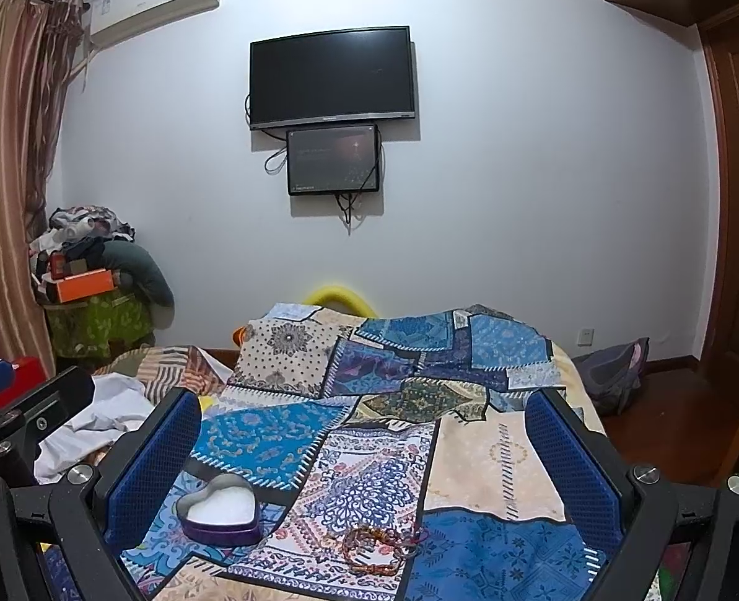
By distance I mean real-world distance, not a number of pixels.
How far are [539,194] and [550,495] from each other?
149.9 cm

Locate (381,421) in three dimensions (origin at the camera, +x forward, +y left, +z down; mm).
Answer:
(576, -19, 187)

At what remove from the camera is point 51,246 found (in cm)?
144.9

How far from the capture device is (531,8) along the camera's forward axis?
1.323 m

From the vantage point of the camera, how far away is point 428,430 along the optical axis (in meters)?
0.498

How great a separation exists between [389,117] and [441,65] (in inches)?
14.25

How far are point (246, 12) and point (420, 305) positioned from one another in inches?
67.06

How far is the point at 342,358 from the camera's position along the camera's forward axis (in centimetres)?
89.1

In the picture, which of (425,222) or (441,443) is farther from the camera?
(425,222)

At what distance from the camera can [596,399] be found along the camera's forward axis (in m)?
1.477

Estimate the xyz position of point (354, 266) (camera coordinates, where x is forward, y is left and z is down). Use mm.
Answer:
(1725, 70, -152)

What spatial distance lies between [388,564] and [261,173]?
167.1 centimetres

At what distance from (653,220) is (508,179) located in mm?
848

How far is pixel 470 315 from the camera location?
1049 millimetres

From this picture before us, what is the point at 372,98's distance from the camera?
1.462 meters

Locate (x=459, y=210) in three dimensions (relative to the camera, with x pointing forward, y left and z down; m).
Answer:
(1.619, -0.396, -0.393)

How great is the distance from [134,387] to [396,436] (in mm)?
923

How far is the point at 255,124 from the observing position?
1.523 m

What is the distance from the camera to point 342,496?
38.1 centimetres

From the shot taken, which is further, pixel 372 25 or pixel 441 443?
pixel 372 25

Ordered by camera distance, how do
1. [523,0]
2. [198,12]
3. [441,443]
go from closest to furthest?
[441,443] < [523,0] < [198,12]

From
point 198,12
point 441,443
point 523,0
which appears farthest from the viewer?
point 198,12

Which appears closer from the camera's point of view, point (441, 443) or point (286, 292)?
point (441, 443)
